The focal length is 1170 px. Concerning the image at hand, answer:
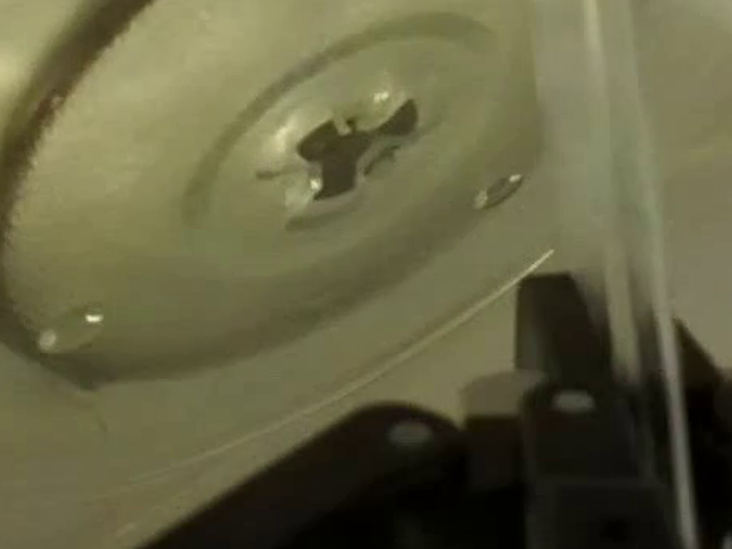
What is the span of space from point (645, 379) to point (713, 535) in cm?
2.2

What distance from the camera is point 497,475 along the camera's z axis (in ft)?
0.402

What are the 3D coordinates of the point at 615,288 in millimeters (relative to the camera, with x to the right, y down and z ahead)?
(33, 2, 152)

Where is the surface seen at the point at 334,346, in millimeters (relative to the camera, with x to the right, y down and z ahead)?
(-10, 22, 365)

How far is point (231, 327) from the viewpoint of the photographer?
31.4 cm

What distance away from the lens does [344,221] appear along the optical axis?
0.301 metres

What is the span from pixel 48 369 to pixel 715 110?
0.720 ft

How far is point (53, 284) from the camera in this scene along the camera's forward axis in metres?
0.252

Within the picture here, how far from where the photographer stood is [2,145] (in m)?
0.209

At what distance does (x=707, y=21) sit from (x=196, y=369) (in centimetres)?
17.3

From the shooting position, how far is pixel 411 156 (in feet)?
0.956

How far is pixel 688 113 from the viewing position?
0.364m

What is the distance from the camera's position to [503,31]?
267 mm

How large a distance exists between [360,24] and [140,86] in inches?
1.87

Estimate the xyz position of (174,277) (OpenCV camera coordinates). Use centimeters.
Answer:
(-4.5, 0.1, 27.7)

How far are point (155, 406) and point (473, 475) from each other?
21.9 centimetres

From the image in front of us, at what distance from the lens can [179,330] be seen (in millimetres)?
299

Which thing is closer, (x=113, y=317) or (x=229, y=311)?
(x=113, y=317)

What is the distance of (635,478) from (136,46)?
13.2 cm
